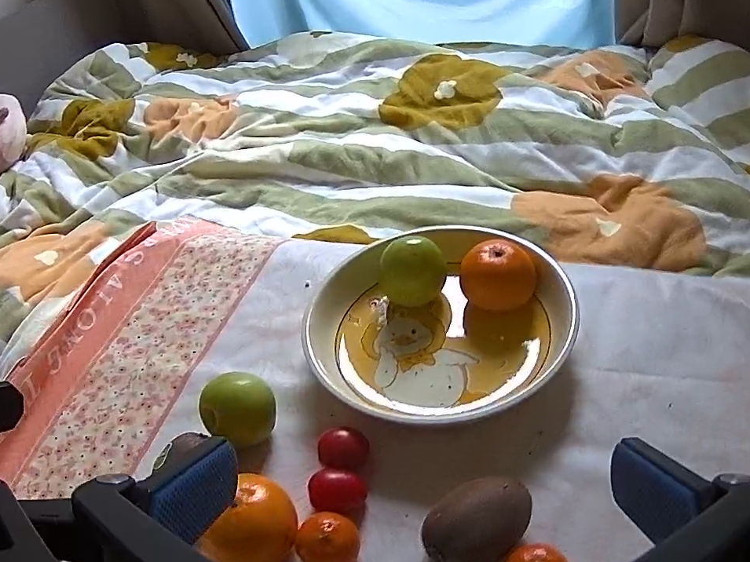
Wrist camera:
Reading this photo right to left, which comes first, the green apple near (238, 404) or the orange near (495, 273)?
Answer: the orange
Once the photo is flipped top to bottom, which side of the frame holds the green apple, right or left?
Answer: left
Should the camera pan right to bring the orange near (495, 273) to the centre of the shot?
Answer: yes
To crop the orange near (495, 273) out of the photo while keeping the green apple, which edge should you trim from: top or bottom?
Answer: top
